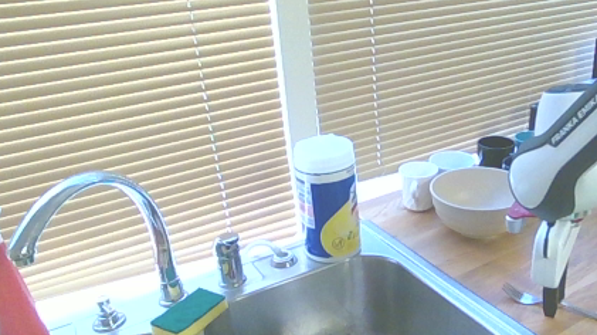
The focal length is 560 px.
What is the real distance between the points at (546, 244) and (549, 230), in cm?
2.0
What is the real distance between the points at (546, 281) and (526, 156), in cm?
20.3
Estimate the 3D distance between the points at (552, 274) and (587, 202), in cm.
14.4
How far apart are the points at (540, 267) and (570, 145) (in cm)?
22.5
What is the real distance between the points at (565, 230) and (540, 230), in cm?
3.4
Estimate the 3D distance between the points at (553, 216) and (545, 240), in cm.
9.5
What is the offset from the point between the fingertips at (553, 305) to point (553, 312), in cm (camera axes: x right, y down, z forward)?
-1.5, 0.0, -4.4
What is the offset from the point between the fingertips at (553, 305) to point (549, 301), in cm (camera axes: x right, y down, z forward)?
-2.5, -1.8, -5.2
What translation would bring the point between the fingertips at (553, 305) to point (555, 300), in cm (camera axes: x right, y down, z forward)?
-1.9, -2.2, -5.9
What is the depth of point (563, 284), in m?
0.88
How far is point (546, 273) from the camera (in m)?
0.74
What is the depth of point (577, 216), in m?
0.76
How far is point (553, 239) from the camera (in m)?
0.73
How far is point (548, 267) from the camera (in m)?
0.73
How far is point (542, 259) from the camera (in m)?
0.73
